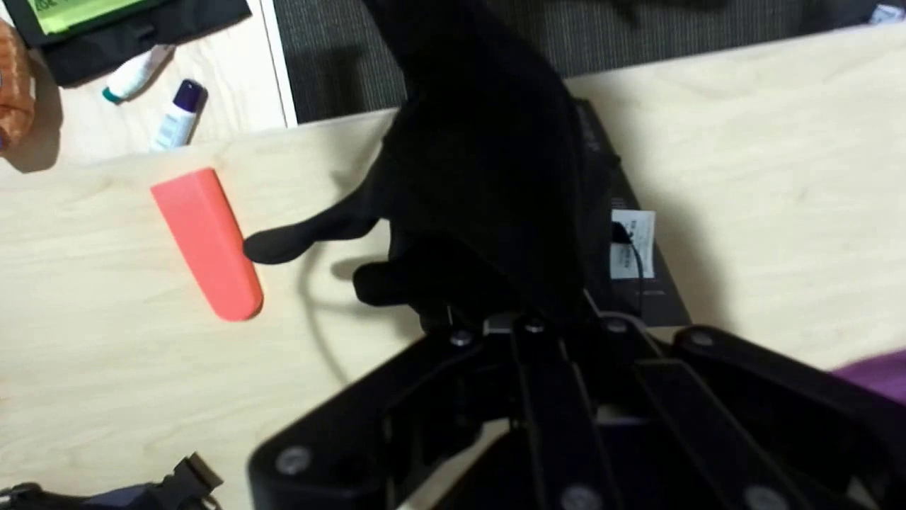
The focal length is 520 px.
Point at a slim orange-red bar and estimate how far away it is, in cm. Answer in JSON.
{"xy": [209, 244], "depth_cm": 35.4}
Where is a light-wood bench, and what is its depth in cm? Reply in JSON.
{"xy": [92, 368], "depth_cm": 40.6}
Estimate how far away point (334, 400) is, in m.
0.100
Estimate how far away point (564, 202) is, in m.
0.133
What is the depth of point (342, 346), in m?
0.393
